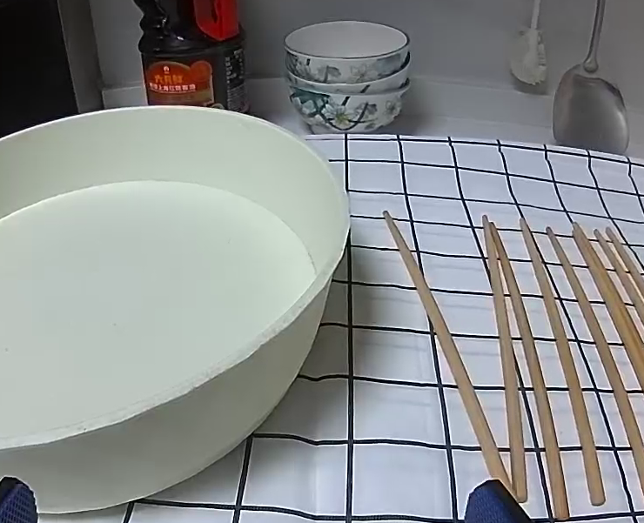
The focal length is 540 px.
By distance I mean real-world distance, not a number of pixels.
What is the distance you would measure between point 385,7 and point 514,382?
1.374 ft

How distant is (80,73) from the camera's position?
48.2cm

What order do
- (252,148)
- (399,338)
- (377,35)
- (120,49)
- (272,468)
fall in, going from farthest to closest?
(120,49) > (377,35) > (252,148) > (399,338) > (272,468)

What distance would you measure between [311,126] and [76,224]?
248mm

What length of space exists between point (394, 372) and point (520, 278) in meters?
0.130

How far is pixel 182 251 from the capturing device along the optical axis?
31.1 centimetres

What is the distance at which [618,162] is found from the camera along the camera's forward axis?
0.464m

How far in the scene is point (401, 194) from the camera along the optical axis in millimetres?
423

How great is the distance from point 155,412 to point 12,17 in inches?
17.98

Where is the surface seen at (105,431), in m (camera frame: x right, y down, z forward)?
(-0.065, 0.051, 0.146)

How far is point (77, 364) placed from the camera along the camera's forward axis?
234mm

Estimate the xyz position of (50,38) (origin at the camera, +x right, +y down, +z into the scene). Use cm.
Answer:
(-24.9, -22.4, 43.4)

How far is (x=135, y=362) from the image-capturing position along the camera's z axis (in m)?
0.238

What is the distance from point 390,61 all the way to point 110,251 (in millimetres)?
286

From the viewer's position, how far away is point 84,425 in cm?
14.3

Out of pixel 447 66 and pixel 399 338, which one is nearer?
pixel 399 338

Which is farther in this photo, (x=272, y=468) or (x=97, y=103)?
(x=97, y=103)

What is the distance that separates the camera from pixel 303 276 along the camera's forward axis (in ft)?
0.972

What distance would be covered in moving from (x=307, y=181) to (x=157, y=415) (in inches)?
7.05

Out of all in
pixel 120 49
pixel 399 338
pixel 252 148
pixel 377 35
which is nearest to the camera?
pixel 399 338

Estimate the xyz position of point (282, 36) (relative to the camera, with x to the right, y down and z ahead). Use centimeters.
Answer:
(-3.6, -24.2, 53.6)

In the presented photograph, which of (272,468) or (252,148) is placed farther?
(252,148)

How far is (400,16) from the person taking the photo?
1.724 ft
